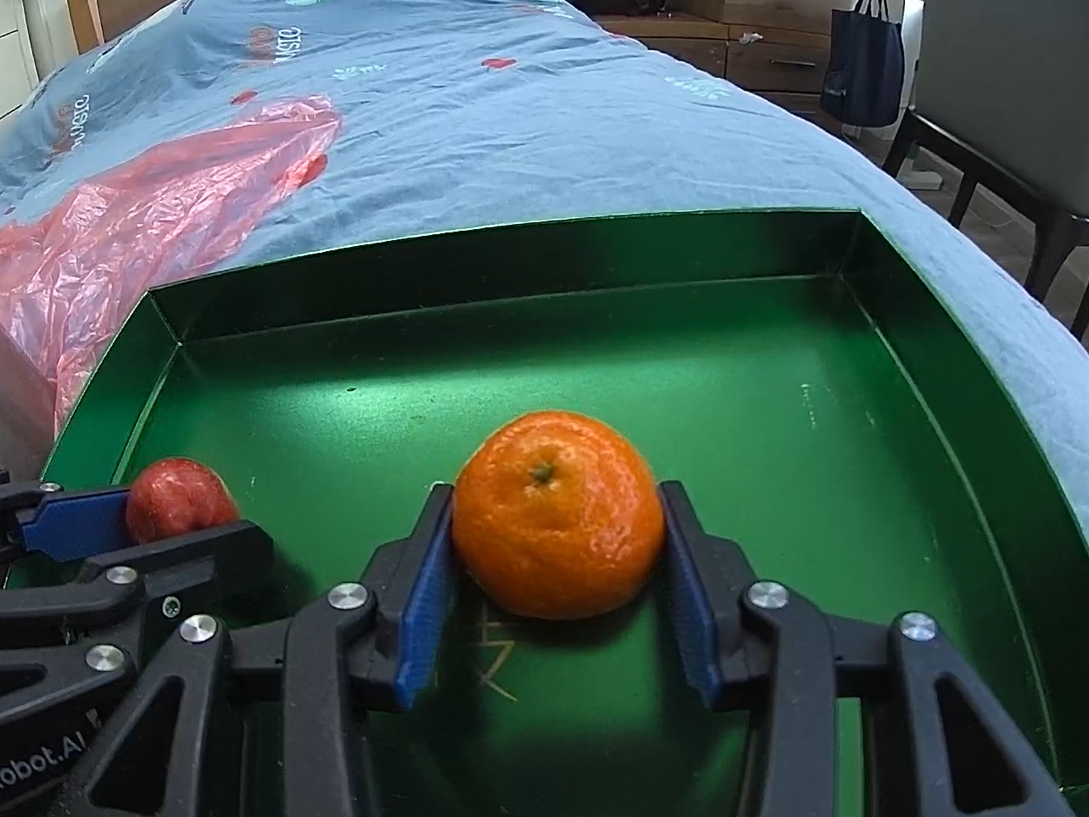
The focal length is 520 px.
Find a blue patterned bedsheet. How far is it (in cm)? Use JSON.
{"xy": [488, 114], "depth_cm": 35.4}
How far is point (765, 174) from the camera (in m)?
0.26
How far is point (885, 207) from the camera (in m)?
0.23
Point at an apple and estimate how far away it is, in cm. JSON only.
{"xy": [177, 497], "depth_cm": 10.4}
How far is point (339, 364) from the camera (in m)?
0.17
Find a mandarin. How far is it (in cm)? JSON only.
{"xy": [560, 513], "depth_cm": 9.1}
